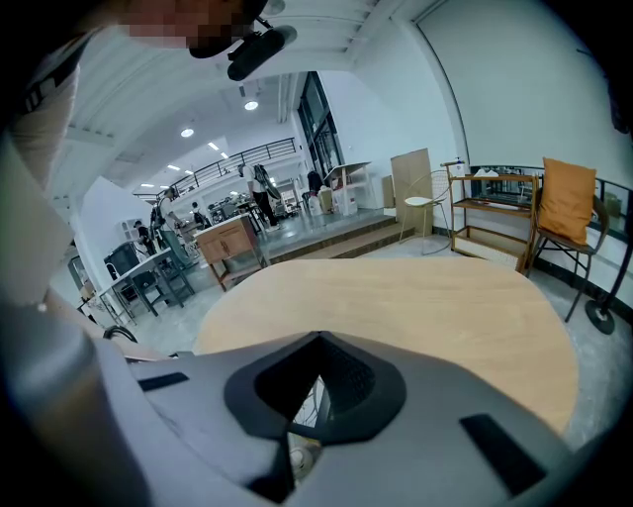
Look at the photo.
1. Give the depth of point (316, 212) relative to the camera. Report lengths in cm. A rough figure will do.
344 centimeters
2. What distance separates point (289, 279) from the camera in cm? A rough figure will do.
55 centimeters
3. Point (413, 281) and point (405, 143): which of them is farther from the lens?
Point (405, 143)
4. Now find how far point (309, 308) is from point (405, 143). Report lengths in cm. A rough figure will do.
214 centimeters
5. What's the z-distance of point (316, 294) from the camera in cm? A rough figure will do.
43 centimeters
